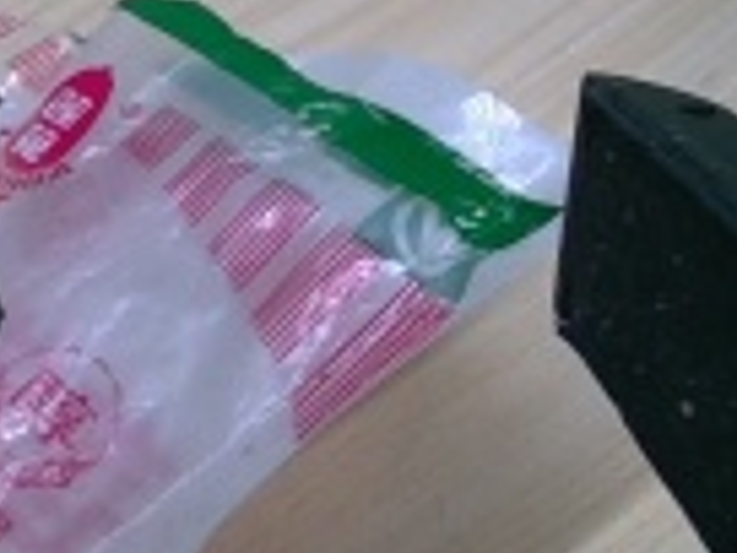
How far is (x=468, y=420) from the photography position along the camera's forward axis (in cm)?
18.9

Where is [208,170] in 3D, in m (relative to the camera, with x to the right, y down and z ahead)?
(-0.023, -0.015, 0.167)

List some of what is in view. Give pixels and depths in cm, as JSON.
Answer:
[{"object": "bag", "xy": [192, 219], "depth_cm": 16.4}]

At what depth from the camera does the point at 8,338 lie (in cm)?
16.0

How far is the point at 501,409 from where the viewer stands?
19.0 cm

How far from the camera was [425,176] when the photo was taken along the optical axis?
0.554ft

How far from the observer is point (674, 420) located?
0.10m

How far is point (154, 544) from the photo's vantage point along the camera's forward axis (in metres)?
0.14

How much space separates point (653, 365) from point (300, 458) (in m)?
0.10

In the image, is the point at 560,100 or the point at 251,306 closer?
the point at 251,306

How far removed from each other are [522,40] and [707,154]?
0.14 meters

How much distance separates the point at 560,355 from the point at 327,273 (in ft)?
0.17

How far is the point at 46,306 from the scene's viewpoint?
16.2cm

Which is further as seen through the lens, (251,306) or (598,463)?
(598,463)

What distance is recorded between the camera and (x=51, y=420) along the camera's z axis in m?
0.15

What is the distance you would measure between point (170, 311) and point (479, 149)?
0.05 m

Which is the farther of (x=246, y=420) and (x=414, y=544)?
(x=414, y=544)

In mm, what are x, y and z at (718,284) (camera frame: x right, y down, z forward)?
(25, 0, 89)
